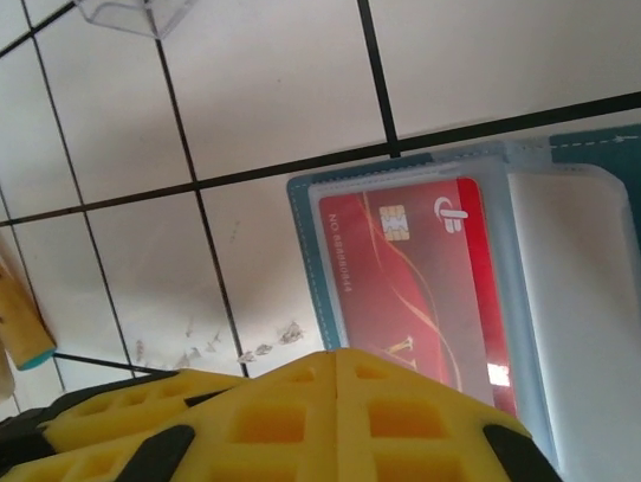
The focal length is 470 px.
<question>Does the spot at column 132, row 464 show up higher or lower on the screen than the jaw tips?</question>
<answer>lower</answer>
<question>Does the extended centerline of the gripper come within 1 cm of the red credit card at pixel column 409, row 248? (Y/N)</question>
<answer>N</answer>
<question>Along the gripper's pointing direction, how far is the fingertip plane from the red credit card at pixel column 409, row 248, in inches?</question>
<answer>2.1 in</answer>
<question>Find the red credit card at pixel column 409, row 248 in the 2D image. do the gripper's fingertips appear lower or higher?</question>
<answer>lower</answer>
